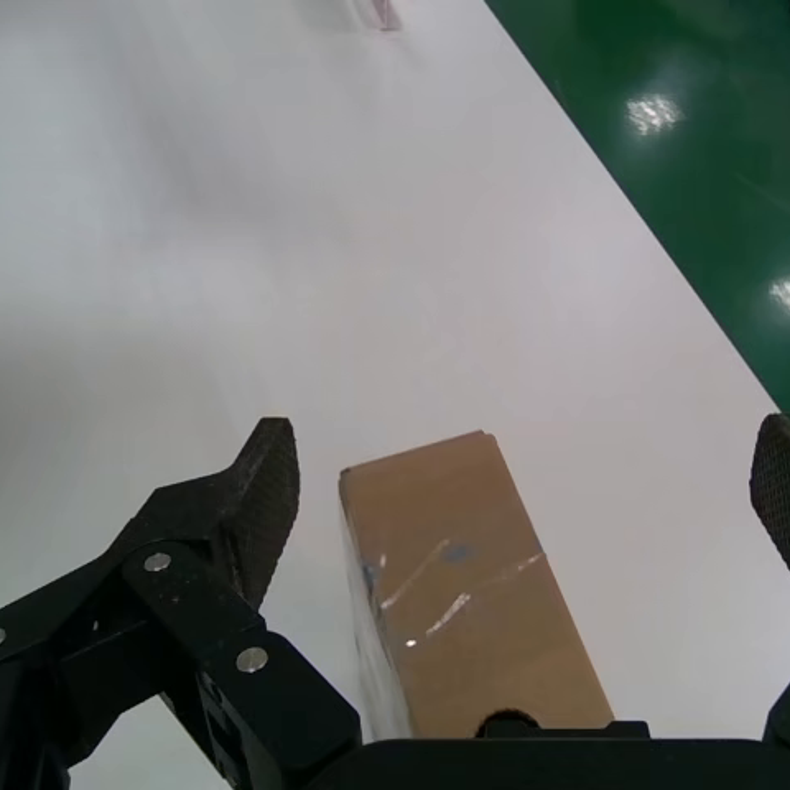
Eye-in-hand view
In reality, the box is 0.054 metres wide.
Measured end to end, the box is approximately 0.079 metres.
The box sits 0.197 metres from the camera.
